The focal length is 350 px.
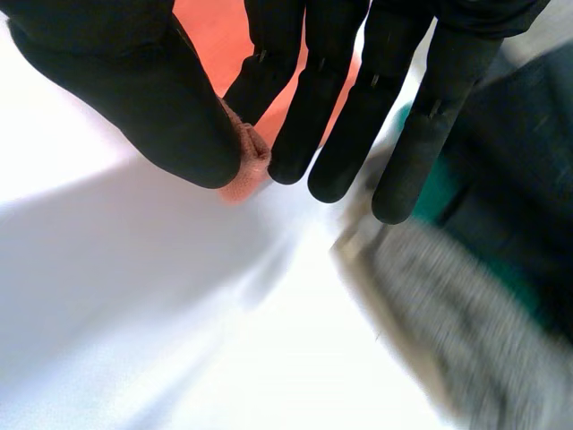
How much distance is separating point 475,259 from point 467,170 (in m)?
0.051

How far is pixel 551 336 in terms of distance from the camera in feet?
0.671

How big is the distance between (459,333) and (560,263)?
6.5cm

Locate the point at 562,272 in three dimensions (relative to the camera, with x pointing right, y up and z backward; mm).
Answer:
(150, -33, -187)

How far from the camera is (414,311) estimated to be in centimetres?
21.5

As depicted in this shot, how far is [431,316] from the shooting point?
211 millimetres

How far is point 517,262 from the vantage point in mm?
196

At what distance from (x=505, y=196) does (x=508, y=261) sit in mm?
39

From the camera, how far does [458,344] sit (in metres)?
0.208

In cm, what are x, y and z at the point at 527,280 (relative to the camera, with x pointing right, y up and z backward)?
(14.0, -3.9, -19.9)

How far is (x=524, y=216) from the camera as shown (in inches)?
7.21

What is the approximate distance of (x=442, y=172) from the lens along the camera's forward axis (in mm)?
209

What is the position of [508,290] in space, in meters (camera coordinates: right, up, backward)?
(0.129, -0.045, -0.201)

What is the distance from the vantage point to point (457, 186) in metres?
0.203

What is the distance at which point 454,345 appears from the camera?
209mm
